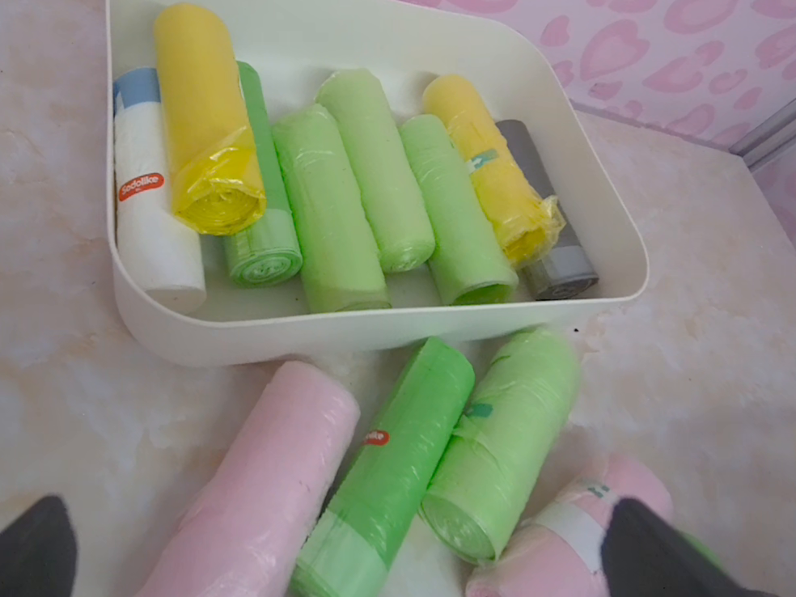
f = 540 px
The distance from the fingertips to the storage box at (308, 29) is 39 cm.
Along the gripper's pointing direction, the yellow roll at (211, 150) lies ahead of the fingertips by 20 cm.
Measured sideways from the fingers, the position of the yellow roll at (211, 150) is 6 cm to the left.
